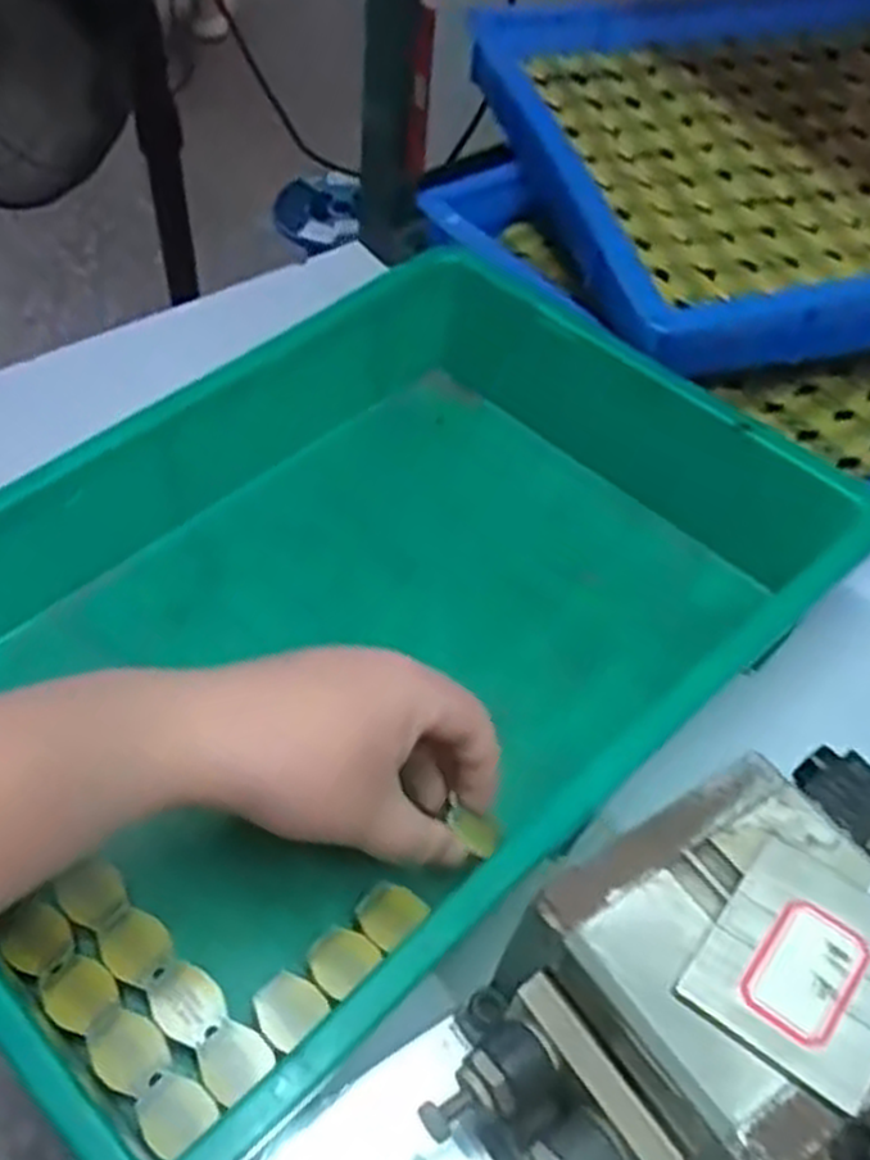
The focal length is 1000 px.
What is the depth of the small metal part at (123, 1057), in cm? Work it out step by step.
Edge pixels: (92, 1022), (151, 1080)
True span ≈ 3.1 cm
Span in the image = √((151 − 92)² + (1080 − 1022)²) = 83 px
Distance = focal length × true span ÷ span in the image = 1000 × 3.1 ÷ 83 = 37.3 cm
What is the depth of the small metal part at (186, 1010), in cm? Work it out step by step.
Edge pixels: (161, 970), (217, 1028)
True span ≈ 3.1 cm
Span in the image = √((217 − 161)² + (1028 − 970)²) = 81 px
Distance = focal length × true span ÷ span in the image = 1000 × 3.1 ÷ 81 = 38.3 cm
